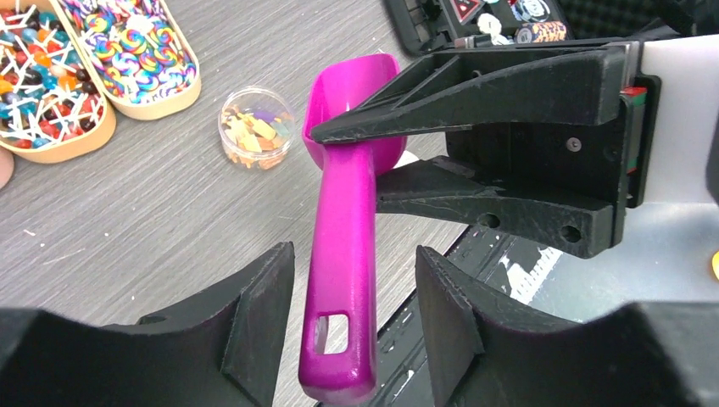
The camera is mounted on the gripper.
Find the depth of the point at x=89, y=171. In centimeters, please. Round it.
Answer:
39
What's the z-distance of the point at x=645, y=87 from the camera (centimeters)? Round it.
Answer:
12
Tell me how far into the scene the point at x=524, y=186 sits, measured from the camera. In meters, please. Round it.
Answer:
0.16
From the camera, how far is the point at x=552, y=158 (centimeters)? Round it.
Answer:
15
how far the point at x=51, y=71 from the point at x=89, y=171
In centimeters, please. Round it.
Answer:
11
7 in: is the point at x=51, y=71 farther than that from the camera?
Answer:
yep
